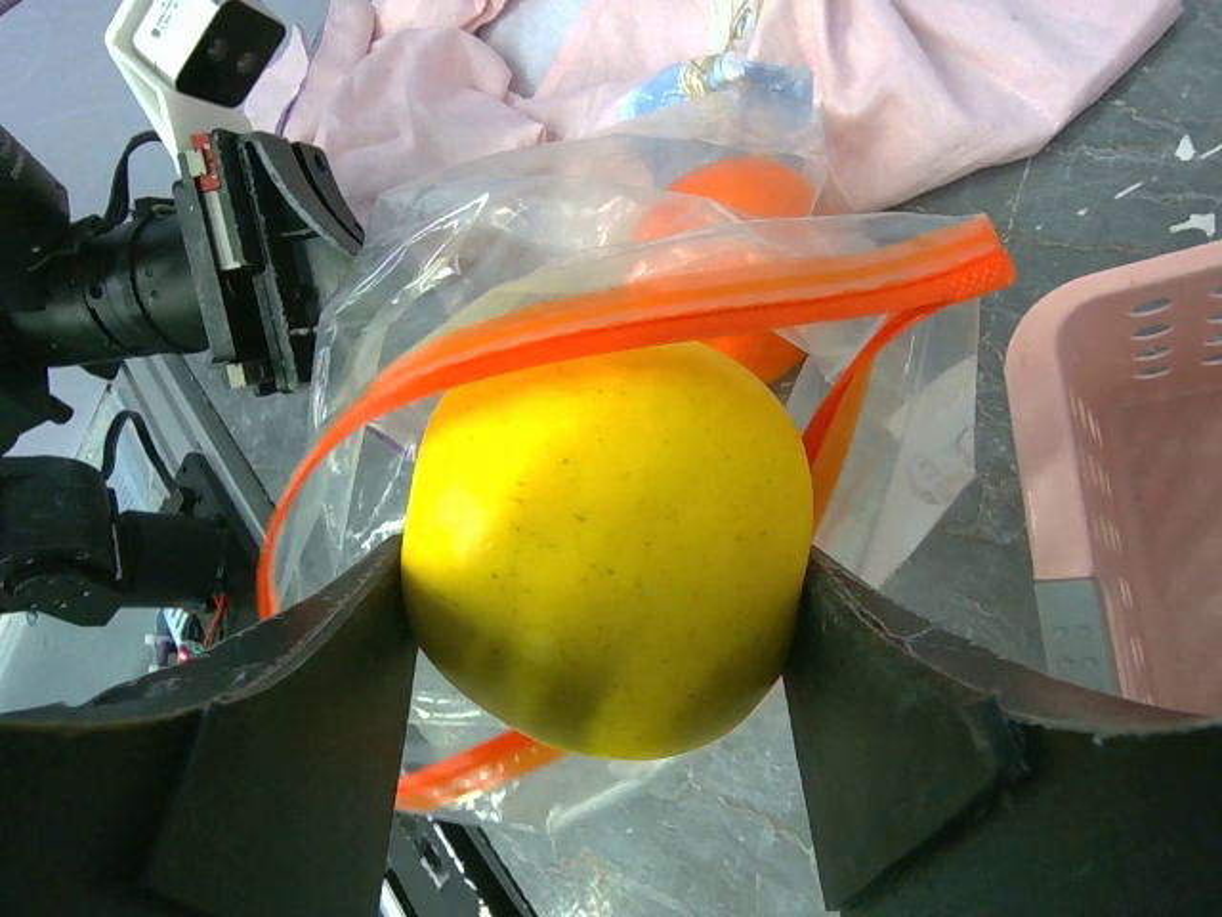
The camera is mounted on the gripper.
Operator: How far does the camera sit from the cloth near (930, 94) in millimeters?
Robot: about 248 mm
Operator: will need to grip the smooth yellow fruit, how wide is it
Measure in millimeters.
Robot: about 65 mm
